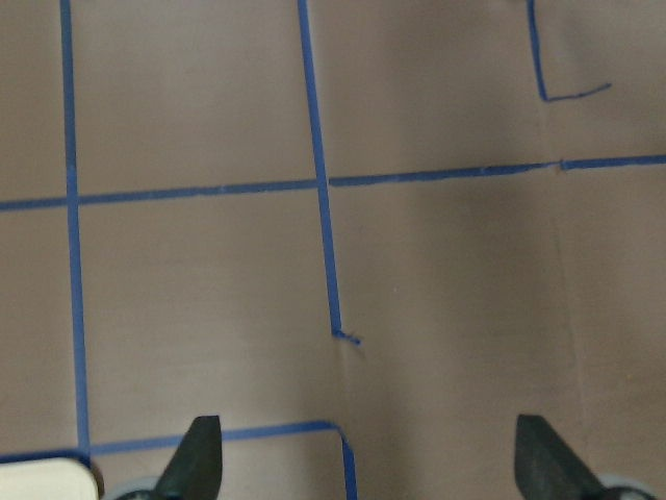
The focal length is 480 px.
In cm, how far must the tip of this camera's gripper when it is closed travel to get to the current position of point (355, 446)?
32.6

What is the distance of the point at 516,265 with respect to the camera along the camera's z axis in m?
0.49

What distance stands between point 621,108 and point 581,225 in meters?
0.14

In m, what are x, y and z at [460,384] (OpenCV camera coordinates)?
(0.123, 0.130, 0.474)

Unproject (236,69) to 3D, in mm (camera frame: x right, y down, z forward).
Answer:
(-101, -186, 492)

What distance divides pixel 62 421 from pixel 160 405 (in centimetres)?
8.8

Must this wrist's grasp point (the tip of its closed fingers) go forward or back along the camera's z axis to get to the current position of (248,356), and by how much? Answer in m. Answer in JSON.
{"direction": "forward", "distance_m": 0.301}

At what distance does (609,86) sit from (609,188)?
11.3cm

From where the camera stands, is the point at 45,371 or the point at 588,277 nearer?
the point at 45,371

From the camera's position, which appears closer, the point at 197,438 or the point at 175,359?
the point at 197,438

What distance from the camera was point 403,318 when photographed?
0.48 meters

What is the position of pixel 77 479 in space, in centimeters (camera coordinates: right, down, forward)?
(-23.2, 20.5, 43.3)

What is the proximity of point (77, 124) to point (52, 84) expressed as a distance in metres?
0.05

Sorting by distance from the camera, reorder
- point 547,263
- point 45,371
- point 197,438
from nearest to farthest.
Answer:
point 197,438 < point 45,371 < point 547,263

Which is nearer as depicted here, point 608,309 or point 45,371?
point 45,371

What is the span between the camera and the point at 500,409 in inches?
18.69

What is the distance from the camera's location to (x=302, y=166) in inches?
19.13

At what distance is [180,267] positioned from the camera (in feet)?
1.52

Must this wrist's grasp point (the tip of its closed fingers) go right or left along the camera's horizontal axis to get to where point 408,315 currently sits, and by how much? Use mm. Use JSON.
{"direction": "right", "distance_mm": 60}

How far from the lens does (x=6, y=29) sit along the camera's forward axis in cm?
47.8

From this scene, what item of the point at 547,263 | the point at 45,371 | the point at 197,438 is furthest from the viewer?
the point at 547,263

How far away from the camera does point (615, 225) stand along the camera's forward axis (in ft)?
1.66

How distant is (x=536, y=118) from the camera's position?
51.3 centimetres

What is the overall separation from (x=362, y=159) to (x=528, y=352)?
255 millimetres

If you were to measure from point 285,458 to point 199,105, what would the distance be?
35.4cm

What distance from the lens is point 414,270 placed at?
0.48 m

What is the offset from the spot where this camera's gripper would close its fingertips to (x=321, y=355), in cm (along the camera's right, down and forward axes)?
(-2.7, 4.3, 30.6)
